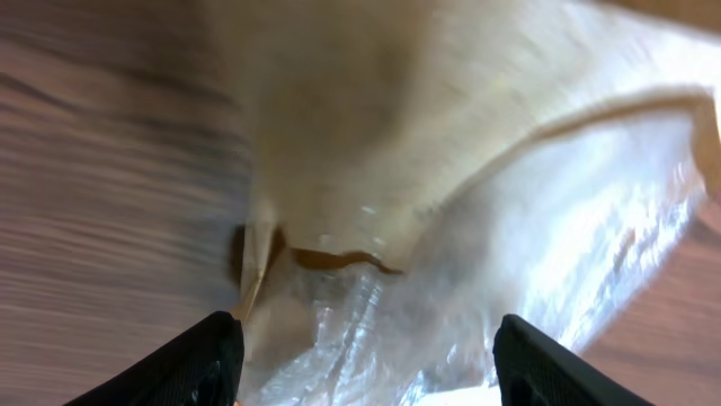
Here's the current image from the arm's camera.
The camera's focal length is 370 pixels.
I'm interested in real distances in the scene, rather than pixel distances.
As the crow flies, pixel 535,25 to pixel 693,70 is 4.4 cm.
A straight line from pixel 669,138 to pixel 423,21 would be 7.8 cm long.
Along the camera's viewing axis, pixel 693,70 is 9.2 cm out.
